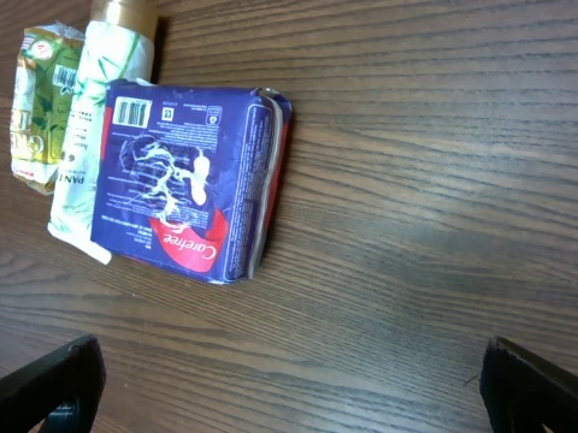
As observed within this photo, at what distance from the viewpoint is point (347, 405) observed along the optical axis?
26.7cm

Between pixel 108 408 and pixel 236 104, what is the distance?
307 mm

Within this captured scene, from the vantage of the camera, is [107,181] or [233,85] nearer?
[107,181]

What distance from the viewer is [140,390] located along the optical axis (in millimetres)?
344

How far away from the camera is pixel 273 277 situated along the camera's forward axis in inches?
11.30

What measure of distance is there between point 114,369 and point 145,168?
0.209 meters

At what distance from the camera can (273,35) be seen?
28.2cm

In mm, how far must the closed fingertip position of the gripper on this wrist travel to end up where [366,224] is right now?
174

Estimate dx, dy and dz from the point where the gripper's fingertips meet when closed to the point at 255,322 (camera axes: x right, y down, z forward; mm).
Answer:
(-25, 46, 199)

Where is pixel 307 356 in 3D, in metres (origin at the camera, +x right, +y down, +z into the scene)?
(0.013, 0.100, 0.278)

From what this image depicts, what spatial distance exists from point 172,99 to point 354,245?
15.2cm

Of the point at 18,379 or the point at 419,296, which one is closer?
the point at 18,379

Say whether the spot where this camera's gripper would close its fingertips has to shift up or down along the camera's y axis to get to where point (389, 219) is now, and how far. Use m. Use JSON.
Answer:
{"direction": "up", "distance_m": 0.032}

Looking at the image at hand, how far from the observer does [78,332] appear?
37.3 cm

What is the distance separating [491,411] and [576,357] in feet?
0.556

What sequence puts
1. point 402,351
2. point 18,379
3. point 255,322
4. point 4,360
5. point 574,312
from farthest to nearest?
point 4,360 > point 255,322 > point 402,351 > point 574,312 > point 18,379

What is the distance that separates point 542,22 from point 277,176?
0.177 m

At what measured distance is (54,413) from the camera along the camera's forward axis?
7.9 centimetres

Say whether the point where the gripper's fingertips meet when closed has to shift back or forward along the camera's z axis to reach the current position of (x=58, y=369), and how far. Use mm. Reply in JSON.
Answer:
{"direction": "back", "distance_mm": 17}

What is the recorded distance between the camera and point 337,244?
26.7 cm

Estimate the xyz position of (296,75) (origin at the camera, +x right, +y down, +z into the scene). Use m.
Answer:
(0.006, -0.100, 0.276)

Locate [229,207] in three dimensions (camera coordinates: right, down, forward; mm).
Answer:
(-35, -5, 234)

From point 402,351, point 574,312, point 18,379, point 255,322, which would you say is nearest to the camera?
point 18,379

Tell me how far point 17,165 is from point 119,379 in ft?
0.679

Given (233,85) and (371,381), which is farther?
(233,85)

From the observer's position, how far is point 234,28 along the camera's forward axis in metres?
0.296

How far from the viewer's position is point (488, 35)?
22.7 cm
